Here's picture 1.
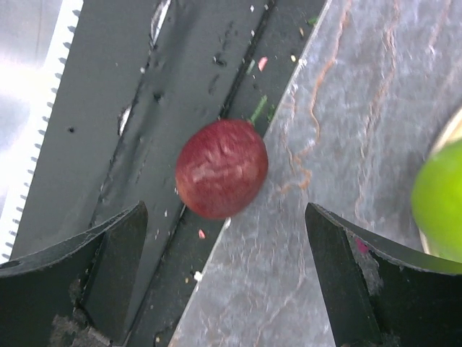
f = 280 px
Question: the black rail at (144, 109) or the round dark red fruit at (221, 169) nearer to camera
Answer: The round dark red fruit

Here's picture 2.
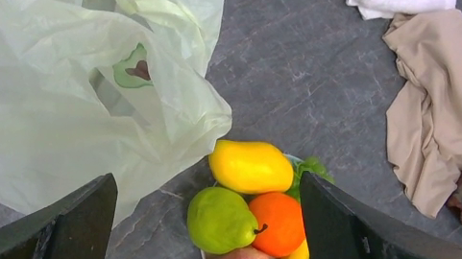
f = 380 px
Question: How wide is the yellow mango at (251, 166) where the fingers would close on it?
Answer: 2.5 inches

